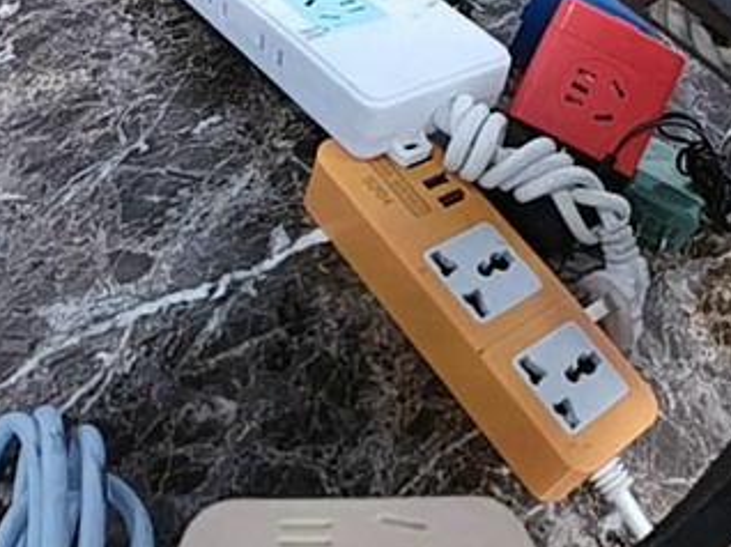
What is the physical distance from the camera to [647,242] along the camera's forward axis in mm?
355

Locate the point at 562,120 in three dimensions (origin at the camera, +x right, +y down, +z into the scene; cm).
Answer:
(8.1, -6.4, 31.8)

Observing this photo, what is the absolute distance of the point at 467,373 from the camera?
0.272m

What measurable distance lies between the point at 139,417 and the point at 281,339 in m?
0.060

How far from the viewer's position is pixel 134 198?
1.003 feet

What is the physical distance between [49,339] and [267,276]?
0.085 m

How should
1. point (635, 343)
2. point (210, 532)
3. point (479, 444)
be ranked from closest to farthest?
1. point (210, 532)
2. point (479, 444)
3. point (635, 343)

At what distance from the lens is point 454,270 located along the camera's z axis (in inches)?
11.04

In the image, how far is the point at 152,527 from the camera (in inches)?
8.87

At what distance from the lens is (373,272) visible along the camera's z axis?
0.974 ft

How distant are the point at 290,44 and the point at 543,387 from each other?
15.8cm

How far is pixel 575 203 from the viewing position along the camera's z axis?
0.972 ft

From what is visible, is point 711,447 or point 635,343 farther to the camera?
point 635,343

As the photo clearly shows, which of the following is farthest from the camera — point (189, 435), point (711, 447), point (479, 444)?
point (711, 447)

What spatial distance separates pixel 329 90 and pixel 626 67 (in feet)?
0.408

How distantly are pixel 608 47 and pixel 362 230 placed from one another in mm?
130

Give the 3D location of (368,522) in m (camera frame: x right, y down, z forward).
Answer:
(0.001, 0.037, 0.114)

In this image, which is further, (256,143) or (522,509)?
(256,143)

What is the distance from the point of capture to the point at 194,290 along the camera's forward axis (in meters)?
0.288

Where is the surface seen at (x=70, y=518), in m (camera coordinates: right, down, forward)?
(-0.078, 0.063, 0.190)

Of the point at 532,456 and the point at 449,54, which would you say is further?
the point at 449,54

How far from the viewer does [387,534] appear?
0.111 m

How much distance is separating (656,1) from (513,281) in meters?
0.200
